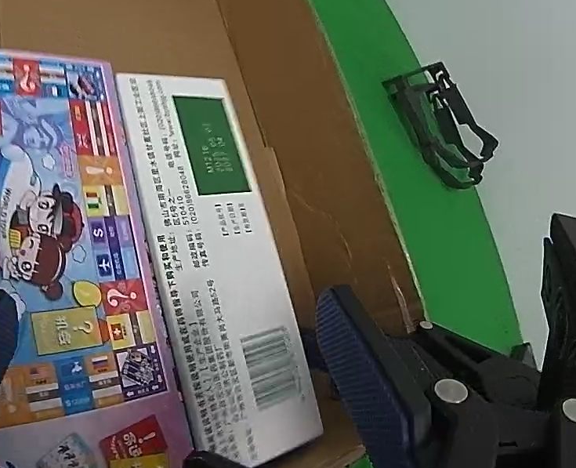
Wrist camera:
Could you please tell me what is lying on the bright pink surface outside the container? A black frame-like object, but the surface is green.
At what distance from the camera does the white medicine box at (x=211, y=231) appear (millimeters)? Approximately 199 millimeters.
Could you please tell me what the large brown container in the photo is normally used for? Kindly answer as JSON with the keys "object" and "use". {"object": "cardboard box", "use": "storing, packing or carrying items"}
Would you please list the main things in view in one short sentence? In view are a cardboard box holding a white printed box and a colourful cartoon-covered item, a black frame-like object on a green surface, and parts of a black gripper.
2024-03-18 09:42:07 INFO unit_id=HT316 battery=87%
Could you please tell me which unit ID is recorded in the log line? The unit ID is HT316.
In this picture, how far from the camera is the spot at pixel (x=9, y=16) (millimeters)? Approximately 197 millimeters.
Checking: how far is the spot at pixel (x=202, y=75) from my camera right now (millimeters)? Approximately 287 millimeters.
